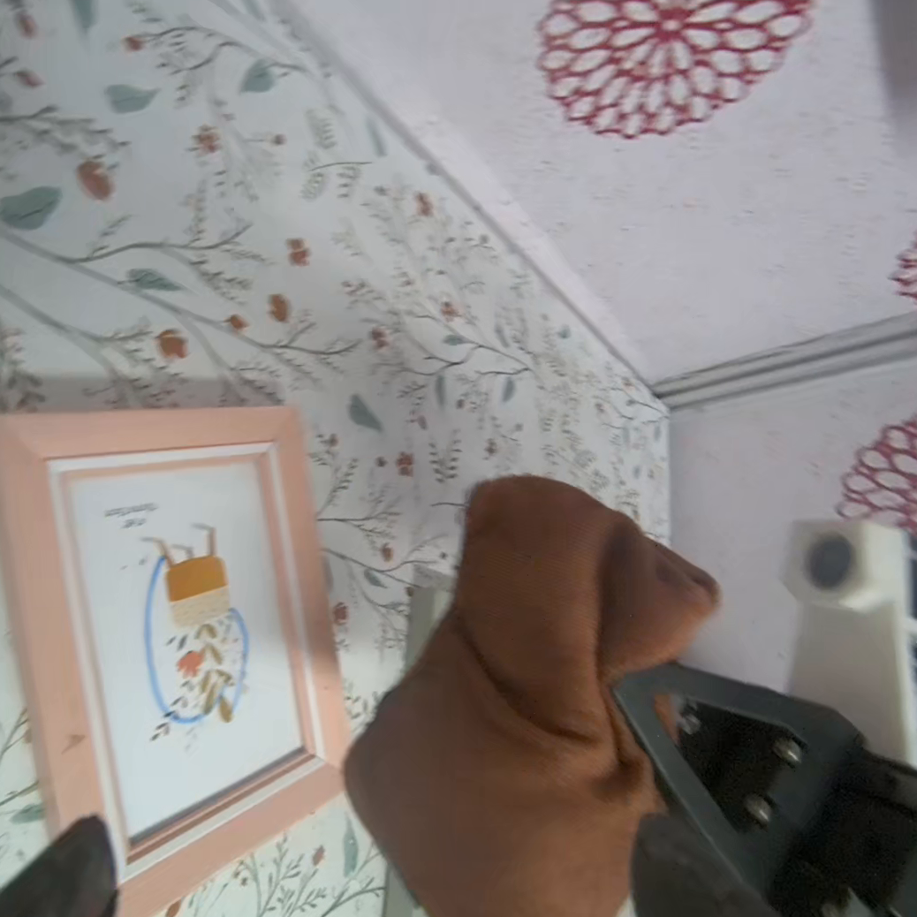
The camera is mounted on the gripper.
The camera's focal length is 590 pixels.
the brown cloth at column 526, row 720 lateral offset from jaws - right by 4.4 cm
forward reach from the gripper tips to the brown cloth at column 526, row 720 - 7.8 cm
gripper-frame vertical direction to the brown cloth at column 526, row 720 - down
